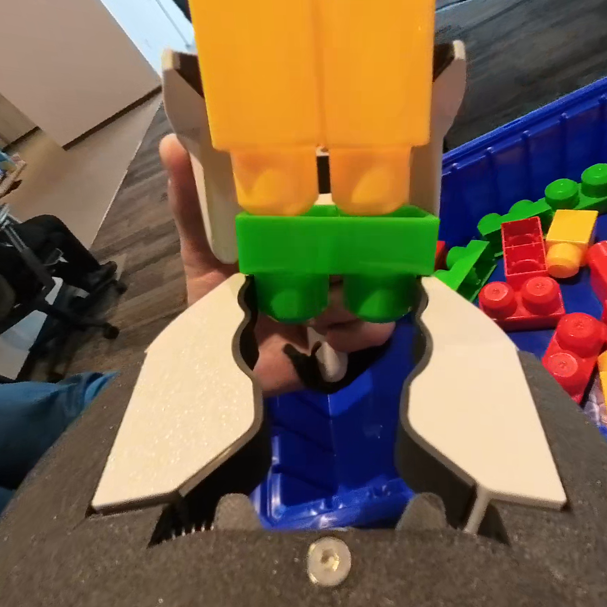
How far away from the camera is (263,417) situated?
0.253ft

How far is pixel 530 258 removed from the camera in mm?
307

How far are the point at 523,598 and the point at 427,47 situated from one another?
11.9cm

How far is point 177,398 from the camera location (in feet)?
0.269

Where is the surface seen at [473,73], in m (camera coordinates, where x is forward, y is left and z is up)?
(1.968, -0.963, 1.290)

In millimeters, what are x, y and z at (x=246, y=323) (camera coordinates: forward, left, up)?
(103, 15, -5)

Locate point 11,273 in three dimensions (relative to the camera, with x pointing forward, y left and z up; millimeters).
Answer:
(1977, 1414, 150)

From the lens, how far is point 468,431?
0.225 ft

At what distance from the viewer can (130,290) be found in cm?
247.3

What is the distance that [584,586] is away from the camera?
0.155ft

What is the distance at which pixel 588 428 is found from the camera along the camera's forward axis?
0.067 meters

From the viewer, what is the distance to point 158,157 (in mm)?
3728

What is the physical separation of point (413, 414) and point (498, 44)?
2.698 meters

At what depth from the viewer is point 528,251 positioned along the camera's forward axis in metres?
0.302
